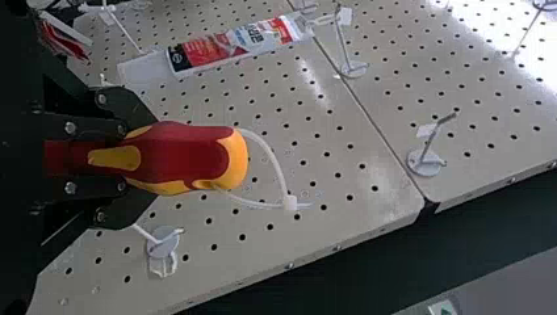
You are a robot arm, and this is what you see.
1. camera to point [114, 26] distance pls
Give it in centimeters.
I'd estimate 52.8cm.
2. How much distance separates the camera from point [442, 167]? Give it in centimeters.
30.1cm from the camera.
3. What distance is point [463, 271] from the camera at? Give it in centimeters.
The depth is 27.4cm.
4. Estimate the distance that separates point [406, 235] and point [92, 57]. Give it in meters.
Somewhere around 0.549m.
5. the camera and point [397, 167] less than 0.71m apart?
yep
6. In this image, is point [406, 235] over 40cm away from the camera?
nope
